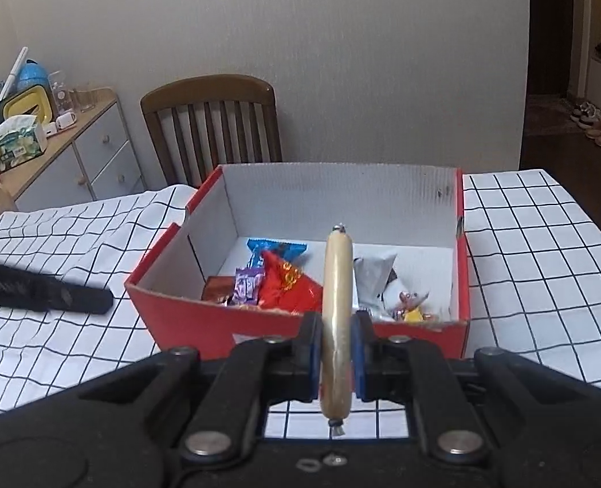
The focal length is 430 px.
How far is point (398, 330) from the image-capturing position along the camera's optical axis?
0.274 metres

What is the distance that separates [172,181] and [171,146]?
0.119 m

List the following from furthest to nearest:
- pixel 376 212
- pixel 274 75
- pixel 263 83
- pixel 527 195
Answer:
pixel 274 75 → pixel 263 83 → pixel 527 195 → pixel 376 212

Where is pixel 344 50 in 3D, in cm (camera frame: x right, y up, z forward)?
(11.5, 54.0, 110.6)

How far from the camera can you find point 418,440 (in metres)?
0.059

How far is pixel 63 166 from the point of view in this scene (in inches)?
36.53

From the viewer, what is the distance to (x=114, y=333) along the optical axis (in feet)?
1.470

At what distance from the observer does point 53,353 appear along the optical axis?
0.430 m

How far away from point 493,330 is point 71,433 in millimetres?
391

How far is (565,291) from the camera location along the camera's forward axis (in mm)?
390

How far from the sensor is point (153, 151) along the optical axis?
1318 mm

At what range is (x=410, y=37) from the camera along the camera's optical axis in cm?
106.8

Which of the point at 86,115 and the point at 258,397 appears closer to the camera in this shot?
the point at 258,397

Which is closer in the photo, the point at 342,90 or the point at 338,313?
the point at 338,313

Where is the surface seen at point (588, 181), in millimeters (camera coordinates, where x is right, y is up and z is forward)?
(1453, 304, 1789)

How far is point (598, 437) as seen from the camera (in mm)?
50

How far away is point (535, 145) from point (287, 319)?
2360 mm

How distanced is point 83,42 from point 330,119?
2.692 ft

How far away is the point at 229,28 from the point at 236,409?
120.3 cm

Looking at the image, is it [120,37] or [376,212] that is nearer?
[376,212]

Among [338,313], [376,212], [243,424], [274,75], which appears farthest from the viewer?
[274,75]

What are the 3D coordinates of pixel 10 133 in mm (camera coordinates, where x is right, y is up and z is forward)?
(-719, 254, 843)

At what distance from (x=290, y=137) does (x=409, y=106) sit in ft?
1.229
